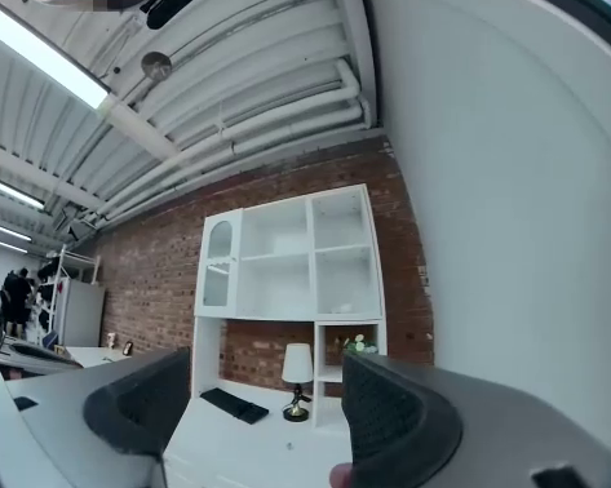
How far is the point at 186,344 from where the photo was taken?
4.136 feet

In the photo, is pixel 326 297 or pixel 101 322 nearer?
pixel 326 297

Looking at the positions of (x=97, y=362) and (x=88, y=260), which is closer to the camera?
(x=97, y=362)

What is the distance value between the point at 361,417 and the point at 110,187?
341.1 cm

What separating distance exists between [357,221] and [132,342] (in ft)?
7.884

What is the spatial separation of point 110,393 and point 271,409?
1168mm

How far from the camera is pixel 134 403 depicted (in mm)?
36

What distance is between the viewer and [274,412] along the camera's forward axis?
2.647ft

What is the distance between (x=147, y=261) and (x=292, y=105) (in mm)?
2029

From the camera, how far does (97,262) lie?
1.973 metres

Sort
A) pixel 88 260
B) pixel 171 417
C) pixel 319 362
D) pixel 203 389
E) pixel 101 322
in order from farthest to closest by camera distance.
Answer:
pixel 88 260
pixel 101 322
pixel 203 389
pixel 319 362
pixel 171 417

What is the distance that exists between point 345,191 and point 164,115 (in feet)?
5.637

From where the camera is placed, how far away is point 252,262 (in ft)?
3.546

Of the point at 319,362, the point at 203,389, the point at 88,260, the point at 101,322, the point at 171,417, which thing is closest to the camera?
the point at 171,417

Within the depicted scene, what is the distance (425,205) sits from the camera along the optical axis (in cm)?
102.5

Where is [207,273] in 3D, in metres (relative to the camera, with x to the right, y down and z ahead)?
(-0.575, 0.169, 1.051)

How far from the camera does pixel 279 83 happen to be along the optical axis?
130.6 centimetres

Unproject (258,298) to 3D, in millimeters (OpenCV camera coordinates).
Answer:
(-286, 346, 1177)

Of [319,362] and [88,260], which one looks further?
[88,260]

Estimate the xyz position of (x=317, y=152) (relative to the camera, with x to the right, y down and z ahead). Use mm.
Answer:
(111, -737, 1556)

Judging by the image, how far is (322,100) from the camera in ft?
3.651

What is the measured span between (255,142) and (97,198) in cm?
285.8

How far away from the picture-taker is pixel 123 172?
1.742 meters
